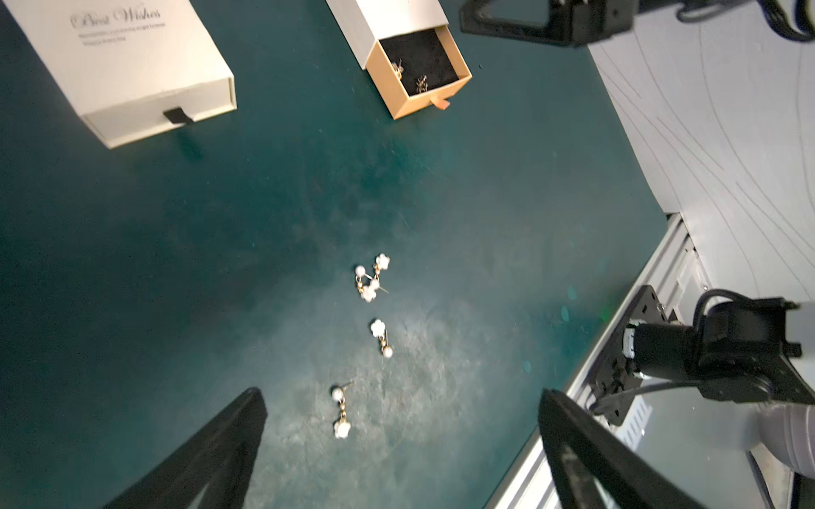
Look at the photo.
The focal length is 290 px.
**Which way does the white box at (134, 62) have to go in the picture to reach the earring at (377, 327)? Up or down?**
down

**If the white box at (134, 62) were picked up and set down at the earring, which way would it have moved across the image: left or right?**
right

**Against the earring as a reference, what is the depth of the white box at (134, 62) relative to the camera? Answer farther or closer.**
closer

